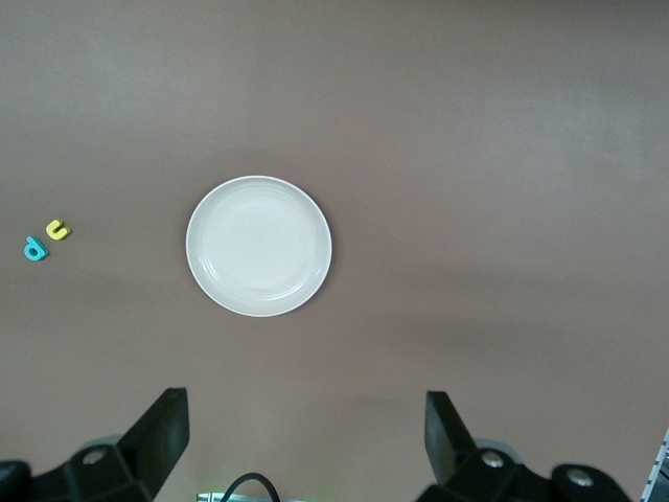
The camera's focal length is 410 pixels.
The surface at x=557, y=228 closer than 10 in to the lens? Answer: No
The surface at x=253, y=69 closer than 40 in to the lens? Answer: Yes
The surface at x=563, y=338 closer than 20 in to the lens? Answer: No
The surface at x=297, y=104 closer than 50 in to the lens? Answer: Yes
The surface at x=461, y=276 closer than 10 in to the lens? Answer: No
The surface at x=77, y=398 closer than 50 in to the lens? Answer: Yes
